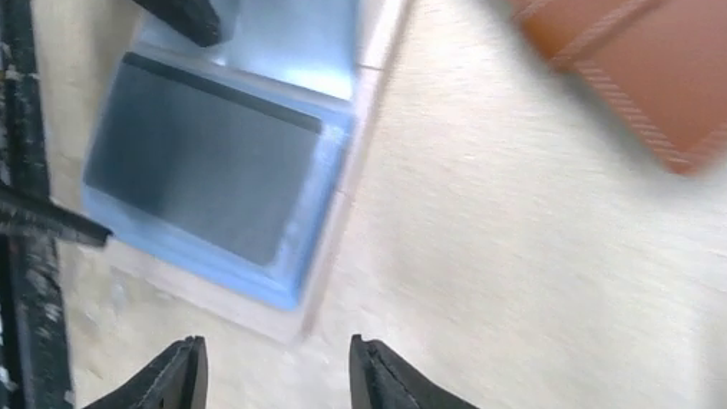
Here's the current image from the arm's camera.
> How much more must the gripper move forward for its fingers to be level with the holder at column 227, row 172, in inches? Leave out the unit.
3.5
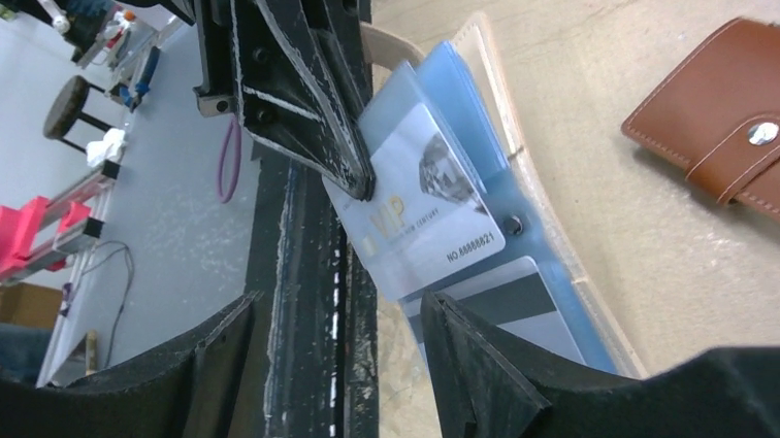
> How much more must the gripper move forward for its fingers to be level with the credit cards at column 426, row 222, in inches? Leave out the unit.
0.9
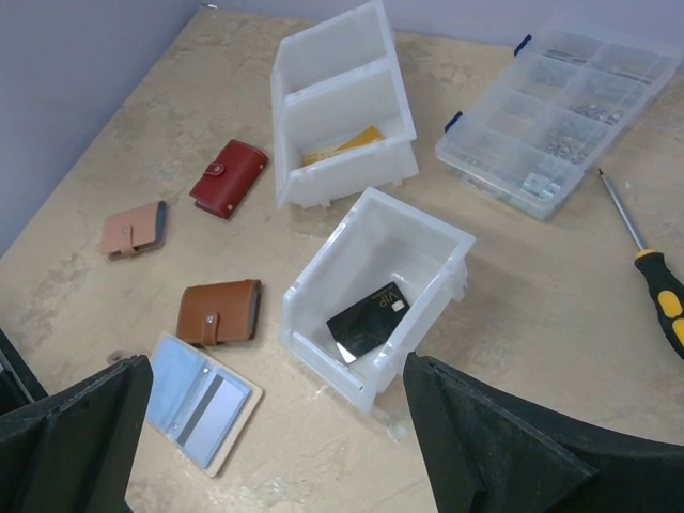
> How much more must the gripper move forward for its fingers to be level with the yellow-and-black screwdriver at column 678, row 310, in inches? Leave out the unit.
5.3
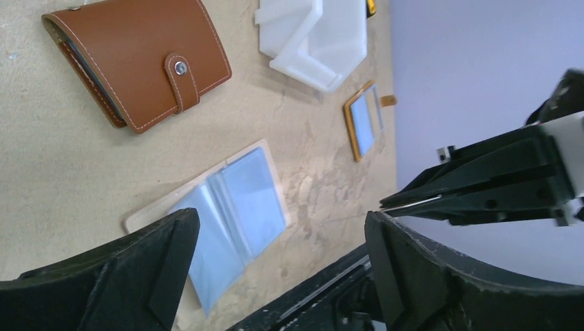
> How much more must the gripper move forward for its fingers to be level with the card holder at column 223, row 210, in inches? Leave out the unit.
2.6
